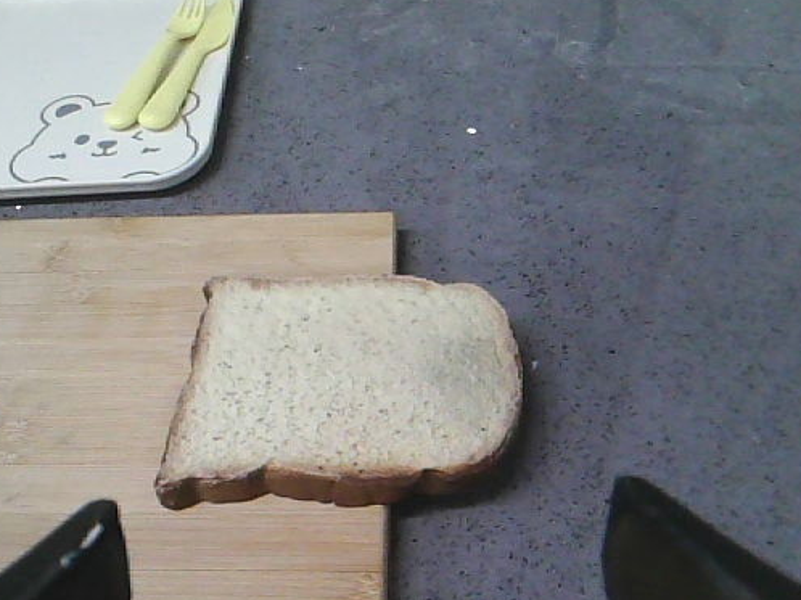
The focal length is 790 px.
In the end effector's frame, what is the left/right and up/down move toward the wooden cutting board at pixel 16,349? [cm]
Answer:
Left 16.3 centimeters; down 6.7 centimeters.
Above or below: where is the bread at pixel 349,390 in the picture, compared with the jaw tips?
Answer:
Above.
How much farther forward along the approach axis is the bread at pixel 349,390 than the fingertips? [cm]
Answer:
Approx. 19.3 centimeters.
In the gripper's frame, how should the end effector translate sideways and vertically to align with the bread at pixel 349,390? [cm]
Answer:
Left 0.7 centimeters; down 6.3 centimeters.
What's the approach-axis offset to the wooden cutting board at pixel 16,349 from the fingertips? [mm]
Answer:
Approx. 245 millimeters.
